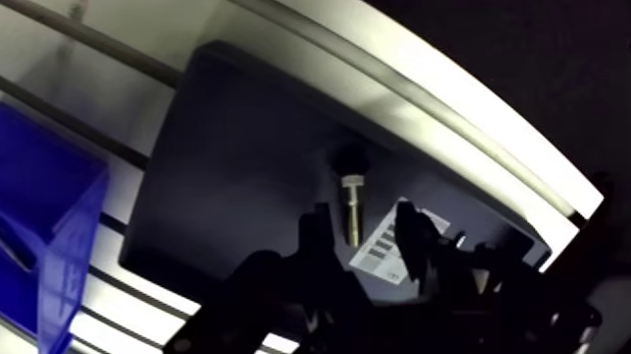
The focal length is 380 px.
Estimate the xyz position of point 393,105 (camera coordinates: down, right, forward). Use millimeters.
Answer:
(-34, 37, 177)

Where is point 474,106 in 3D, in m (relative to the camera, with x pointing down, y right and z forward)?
(-0.035, 0.081, 0.177)

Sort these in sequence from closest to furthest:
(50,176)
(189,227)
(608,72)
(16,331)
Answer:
(50,176), (189,227), (16,331), (608,72)

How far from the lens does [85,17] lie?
150 millimetres

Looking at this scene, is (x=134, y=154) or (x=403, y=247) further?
(x=134, y=154)

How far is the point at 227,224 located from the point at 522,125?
6.65 inches

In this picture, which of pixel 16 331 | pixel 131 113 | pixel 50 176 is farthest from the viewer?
pixel 16 331

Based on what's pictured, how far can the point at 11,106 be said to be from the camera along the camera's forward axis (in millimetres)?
168

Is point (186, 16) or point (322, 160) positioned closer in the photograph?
point (186, 16)

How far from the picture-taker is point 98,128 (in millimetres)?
177

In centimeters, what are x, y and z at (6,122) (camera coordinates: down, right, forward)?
(-3.1, -17.1, 15.6)

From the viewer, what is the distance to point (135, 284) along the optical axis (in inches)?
8.88

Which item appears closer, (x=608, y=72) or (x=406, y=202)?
(x=406, y=202)

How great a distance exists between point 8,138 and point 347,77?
17.9 cm

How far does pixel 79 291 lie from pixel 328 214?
190mm

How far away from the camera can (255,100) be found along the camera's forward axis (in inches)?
6.56

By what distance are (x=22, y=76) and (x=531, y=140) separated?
0.951 ft

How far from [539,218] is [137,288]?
0.879ft

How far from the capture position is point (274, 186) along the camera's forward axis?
0.612 feet

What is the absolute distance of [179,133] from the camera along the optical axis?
0.559 feet

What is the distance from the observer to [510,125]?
181 millimetres

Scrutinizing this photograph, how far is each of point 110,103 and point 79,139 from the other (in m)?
0.03

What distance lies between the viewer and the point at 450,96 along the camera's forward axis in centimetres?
17.5
